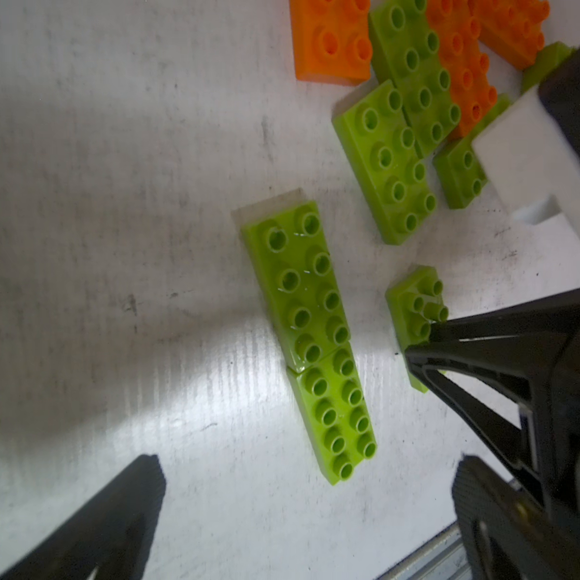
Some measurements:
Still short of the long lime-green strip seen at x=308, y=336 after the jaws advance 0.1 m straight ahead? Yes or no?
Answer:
No.
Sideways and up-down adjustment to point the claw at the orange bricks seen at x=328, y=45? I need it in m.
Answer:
right: 0.008 / up: 0.110
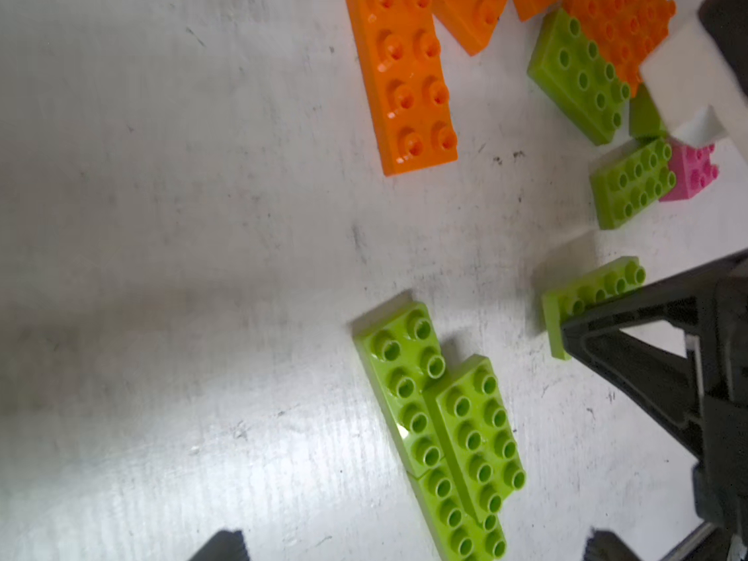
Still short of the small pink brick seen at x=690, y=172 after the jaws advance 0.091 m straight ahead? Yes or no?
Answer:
Yes.
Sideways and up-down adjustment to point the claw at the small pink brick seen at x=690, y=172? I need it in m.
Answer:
right: 0.167 / up: 0.032
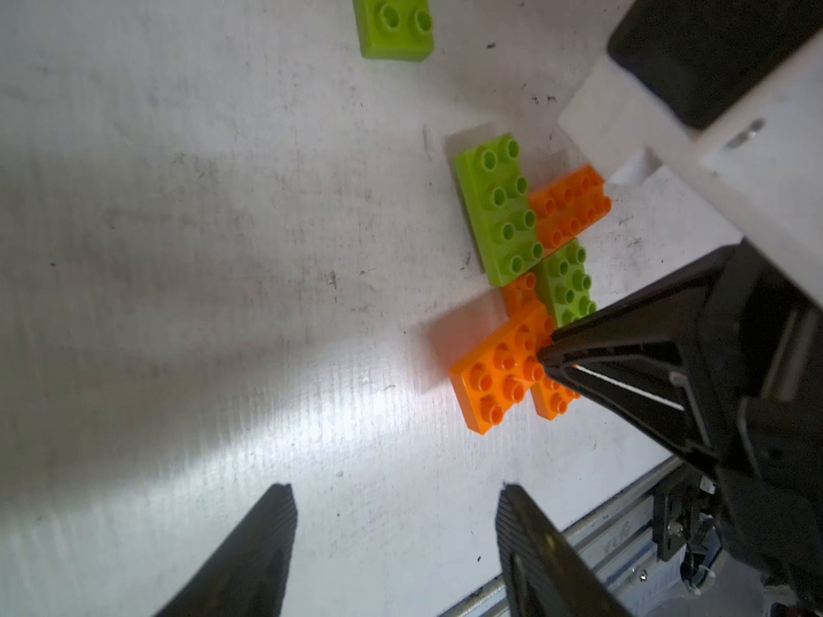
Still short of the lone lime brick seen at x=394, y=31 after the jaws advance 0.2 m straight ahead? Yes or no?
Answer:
No.
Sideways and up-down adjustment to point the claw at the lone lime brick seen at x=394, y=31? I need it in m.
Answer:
left: 0.000 / up: 0.118
